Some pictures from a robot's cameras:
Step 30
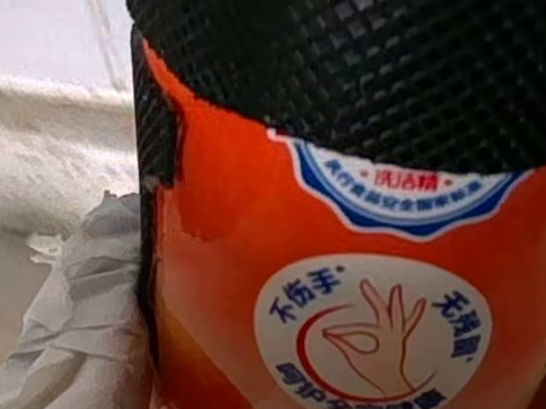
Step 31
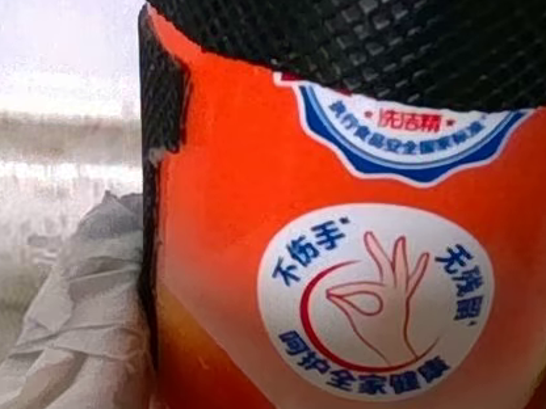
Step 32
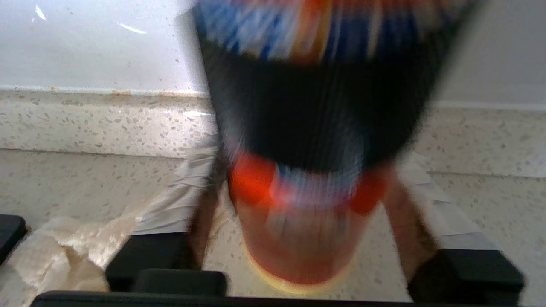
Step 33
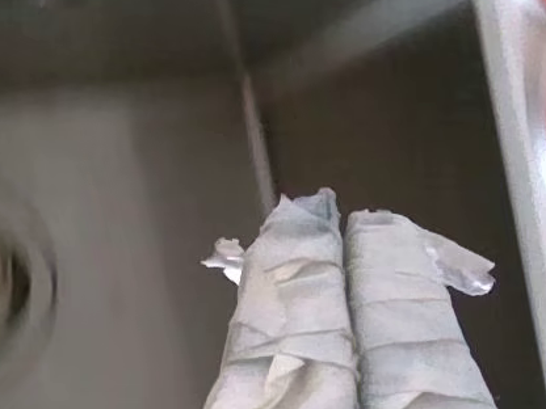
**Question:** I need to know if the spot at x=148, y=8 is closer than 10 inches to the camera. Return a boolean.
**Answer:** False

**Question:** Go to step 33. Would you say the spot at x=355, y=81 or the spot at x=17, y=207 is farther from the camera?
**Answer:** The spot at x=355, y=81

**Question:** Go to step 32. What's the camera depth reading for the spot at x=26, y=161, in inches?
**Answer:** 7.6 inches

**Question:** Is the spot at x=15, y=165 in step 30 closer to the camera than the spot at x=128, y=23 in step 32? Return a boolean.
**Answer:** False

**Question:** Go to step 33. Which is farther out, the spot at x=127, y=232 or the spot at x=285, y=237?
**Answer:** The spot at x=127, y=232

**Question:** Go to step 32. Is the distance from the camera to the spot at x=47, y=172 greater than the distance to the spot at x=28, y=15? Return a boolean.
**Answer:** True

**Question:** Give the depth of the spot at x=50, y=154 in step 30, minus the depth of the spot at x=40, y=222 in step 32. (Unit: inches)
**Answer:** 1.9 inches

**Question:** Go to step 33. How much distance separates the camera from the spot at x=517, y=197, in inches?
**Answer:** 20.3 inches

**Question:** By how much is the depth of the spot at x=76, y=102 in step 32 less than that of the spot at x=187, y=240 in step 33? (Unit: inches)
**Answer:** 16.6 inches

